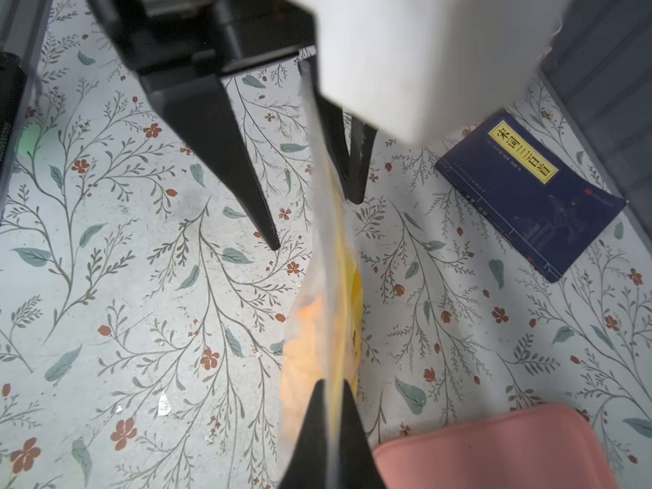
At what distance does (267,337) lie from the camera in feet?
0.818

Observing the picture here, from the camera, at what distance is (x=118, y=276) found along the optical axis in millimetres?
255

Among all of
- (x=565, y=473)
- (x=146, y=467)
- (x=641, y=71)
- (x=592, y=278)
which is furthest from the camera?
(x=641, y=71)

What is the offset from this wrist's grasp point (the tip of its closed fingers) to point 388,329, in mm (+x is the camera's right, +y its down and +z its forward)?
(56, 26, 165)

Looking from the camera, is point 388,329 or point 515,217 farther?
point 515,217

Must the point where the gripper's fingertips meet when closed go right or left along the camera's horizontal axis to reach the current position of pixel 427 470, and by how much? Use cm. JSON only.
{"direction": "right", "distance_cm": 7.9}

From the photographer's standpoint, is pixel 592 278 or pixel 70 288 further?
pixel 592 278

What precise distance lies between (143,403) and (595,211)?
0.489 meters

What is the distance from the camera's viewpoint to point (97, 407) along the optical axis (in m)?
0.220

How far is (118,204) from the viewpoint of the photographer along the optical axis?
10.98 inches

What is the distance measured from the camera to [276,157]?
0.318 meters

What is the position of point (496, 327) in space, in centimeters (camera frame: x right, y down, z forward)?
(17.3, 7.8, 27.2)

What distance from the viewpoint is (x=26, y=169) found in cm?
28.2

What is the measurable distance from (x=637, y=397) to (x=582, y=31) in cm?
46.2

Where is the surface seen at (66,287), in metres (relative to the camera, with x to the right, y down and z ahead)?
(-0.226, 0.035, 0.247)

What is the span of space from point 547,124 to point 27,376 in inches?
24.76

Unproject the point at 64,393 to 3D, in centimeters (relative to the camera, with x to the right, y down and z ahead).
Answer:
(-20.2, 10.7, 22.1)

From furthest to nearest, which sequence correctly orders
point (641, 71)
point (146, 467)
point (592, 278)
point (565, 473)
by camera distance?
point (641, 71)
point (592, 278)
point (565, 473)
point (146, 467)

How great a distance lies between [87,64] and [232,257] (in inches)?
11.70

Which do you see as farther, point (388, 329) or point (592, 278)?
point (592, 278)

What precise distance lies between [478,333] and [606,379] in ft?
0.440

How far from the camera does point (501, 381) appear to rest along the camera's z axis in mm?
254

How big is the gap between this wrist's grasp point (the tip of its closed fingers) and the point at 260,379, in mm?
163

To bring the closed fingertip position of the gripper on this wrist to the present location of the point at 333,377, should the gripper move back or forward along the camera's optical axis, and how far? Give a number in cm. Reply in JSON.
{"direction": "back", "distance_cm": 2.2}

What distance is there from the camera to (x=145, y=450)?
213 millimetres

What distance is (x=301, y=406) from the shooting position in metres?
0.227

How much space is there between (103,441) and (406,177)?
14.01 inches
